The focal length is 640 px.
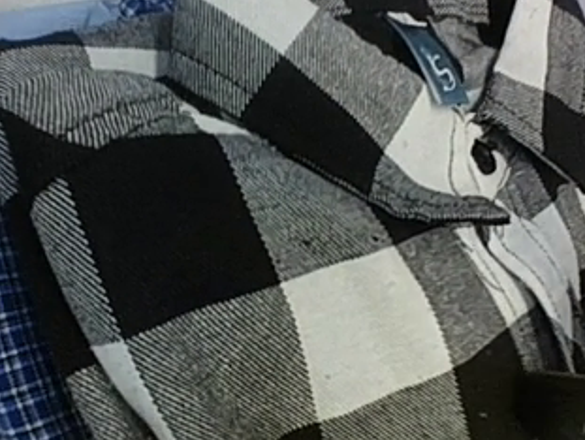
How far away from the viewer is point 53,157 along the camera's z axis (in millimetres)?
121

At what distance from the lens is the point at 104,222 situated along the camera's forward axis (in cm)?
12.1

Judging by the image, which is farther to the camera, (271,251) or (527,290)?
(527,290)

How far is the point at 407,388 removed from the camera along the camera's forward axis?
0.490 ft

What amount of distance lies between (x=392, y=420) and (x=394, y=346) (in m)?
0.018

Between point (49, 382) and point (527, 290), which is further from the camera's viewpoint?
point (527, 290)

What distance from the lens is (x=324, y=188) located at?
156 millimetres

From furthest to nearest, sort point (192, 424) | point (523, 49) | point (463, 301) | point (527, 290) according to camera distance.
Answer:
point (523, 49)
point (527, 290)
point (463, 301)
point (192, 424)

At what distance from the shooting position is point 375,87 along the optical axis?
167 mm

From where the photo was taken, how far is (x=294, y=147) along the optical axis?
156 mm

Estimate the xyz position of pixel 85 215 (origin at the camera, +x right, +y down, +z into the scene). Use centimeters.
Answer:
(-4.0, -0.1, 11.9)

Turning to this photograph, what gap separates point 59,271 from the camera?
118mm

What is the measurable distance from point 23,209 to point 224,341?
5.0cm

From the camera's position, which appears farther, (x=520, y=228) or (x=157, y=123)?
(x=520, y=228)

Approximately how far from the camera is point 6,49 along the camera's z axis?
0.143 meters

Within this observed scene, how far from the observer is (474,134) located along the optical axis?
0.649 feet

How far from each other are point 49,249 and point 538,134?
0.541 feet

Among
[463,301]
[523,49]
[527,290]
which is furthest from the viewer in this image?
[523,49]

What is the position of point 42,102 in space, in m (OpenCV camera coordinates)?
(-0.054, -0.025, 0.128)

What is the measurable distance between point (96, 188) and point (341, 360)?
0.217 feet

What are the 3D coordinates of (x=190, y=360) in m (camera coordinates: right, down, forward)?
(-0.020, 0.028, 0.124)

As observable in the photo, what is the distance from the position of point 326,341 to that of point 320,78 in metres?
0.066

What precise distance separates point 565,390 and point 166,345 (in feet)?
0.351
